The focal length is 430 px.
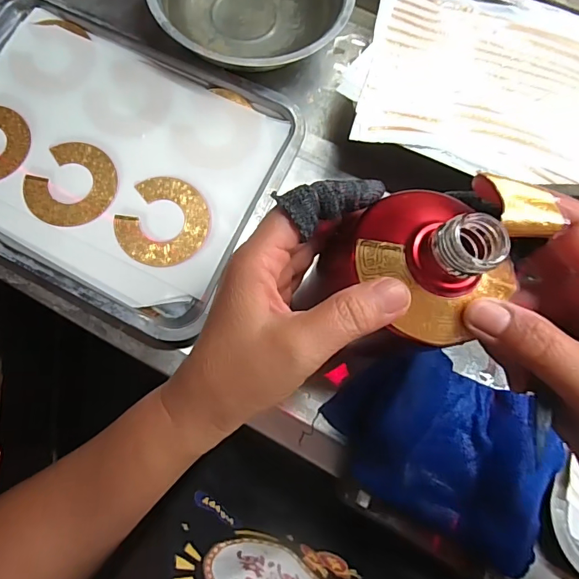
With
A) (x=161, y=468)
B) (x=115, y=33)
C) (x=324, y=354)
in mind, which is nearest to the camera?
(x=324, y=354)

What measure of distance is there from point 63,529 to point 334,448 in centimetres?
20.4

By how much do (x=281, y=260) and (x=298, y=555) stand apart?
0.199 m

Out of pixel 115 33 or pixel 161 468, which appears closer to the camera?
pixel 161 468

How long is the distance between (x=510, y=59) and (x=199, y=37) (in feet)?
0.966

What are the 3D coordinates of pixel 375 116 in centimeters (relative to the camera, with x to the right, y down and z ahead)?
(6.9, -15.0, 36.9)

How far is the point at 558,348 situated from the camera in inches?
8.14

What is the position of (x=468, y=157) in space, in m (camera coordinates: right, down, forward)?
(0.142, -0.114, 0.378)

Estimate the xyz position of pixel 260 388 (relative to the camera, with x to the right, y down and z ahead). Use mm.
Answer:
(-16, 42, 201)

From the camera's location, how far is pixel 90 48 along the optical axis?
1.250ft

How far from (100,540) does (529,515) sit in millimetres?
284

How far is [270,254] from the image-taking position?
0.705ft

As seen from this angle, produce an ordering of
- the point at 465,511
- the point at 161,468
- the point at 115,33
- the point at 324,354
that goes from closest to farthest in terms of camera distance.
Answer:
1. the point at 324,354
2. the point at 161,468
3. the point at 465,511
4. the point at 115,33

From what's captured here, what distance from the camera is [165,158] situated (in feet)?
1.247

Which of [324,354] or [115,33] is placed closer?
[324,354]

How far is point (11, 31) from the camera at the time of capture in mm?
366

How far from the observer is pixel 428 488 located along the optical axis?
34.8cm

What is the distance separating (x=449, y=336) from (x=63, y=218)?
0.316 m

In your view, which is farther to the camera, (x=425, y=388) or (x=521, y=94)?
(x=521, y=94)

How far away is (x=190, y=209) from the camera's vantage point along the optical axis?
377 millimetres

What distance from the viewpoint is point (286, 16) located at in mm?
431

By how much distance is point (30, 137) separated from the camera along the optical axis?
1.185 ft

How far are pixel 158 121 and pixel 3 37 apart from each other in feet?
0.624
